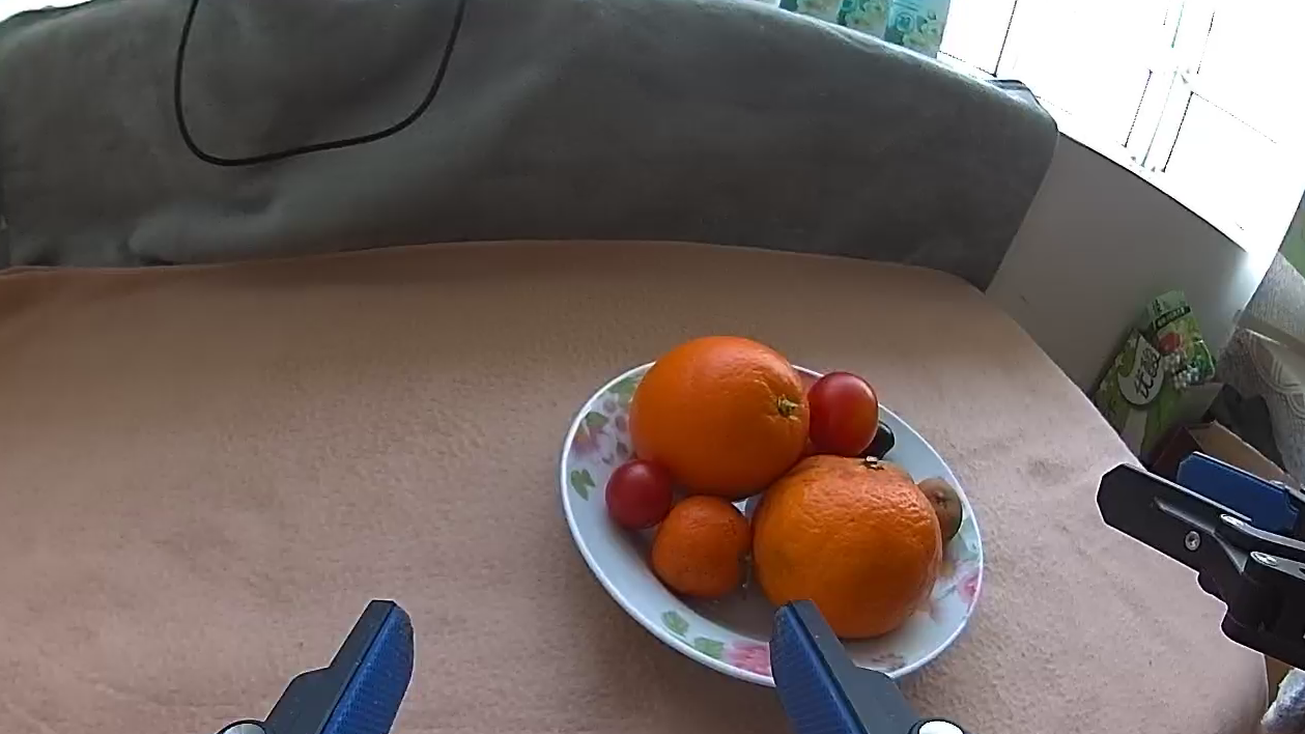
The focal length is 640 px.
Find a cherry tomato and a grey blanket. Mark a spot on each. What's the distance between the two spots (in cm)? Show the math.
Cherry tomato: pixel (642, 490), depth ≈ 22.8 cm
Grey blanket: pixel (601, 107), depth ≈ 33.3 cm
Gap across the image ≈ 21.2 cm
Depth gap = 33.3 - 22.8 = 10.5 cm
Total distance = sqrt(gap across the image^2 + depth gap^2) = sqrt(21.2^2 + 10.5^2) = 23.7 cm
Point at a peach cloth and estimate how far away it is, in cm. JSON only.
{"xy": [151, 490], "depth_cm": 23.1}
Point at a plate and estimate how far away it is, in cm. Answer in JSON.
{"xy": [728, 631], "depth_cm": 20.8}
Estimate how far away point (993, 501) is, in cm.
29.8
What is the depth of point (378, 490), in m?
0.255
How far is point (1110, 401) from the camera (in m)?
0.643
